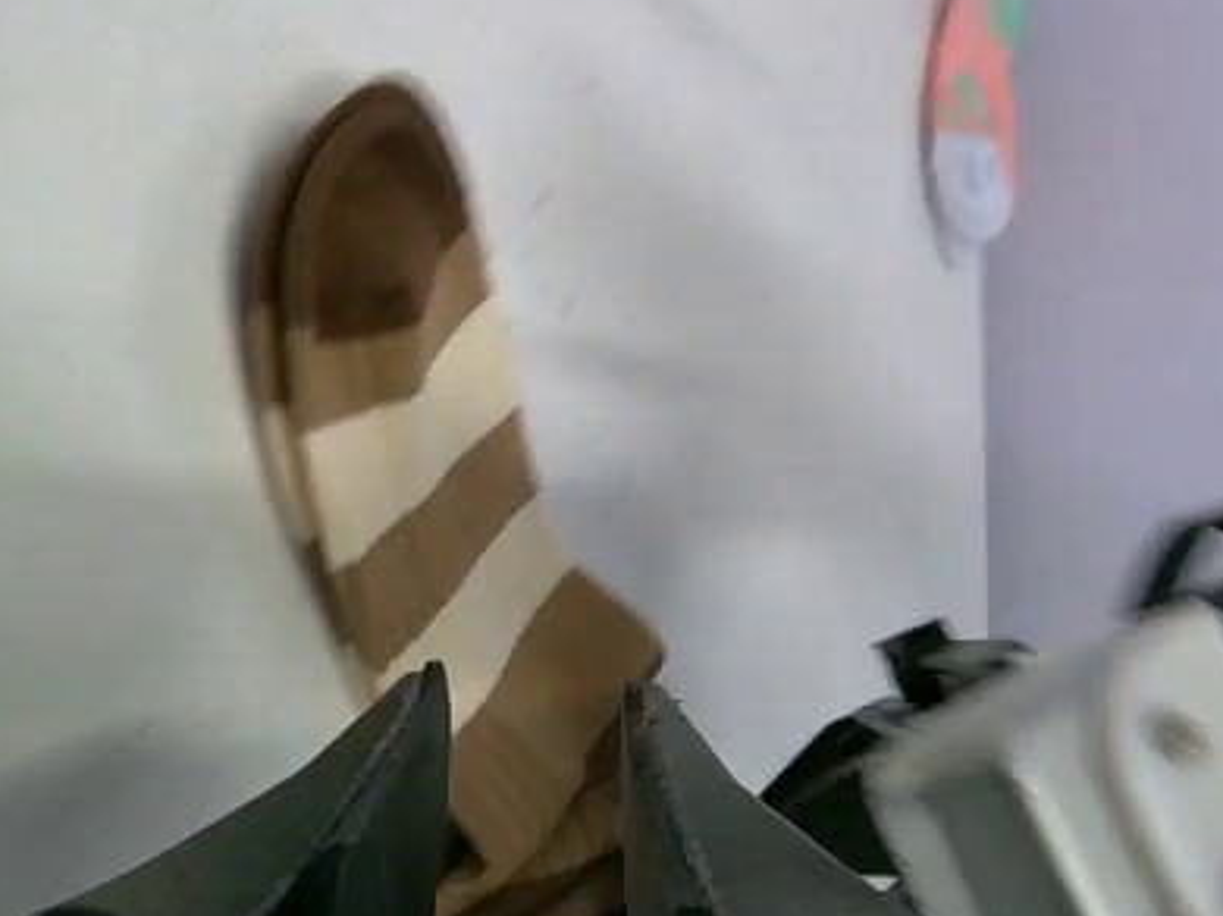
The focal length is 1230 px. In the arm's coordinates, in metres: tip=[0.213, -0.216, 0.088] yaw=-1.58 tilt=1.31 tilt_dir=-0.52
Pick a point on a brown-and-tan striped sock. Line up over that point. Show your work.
Brown-and-tan striped sock: at (381, 365)
Going straight down, the gripper lands at: (91, 700)
Offset right in the image ≈ 0.046 m
Offset up in the image ≈ 0.061 m
Image right, in the arm's axes = (cos(yaw), sin(yaw)) = (cos(-1.58), sin(-1.58)) = (-0.009, -1.000)
Image up, in the arm's axes = (-sin(yaw), cos(yaw)) = (1.000, -0.009)
Move = offset right × image right + offset up × image up = 0.046 × (-0.009, -1.000) + 0.061 × (1.000, -0.009) = (0.061, -0.047) m
Goal = tip + move = (0.213, -0.216) + (0.061, -0.047) = (0.274, -0.263) m
Distance to move = √(0.061² + (-0.047)²) = 0.077 m
Lined up before the move (within 0.02 m)? 0.077 ≥ 0.02, so no
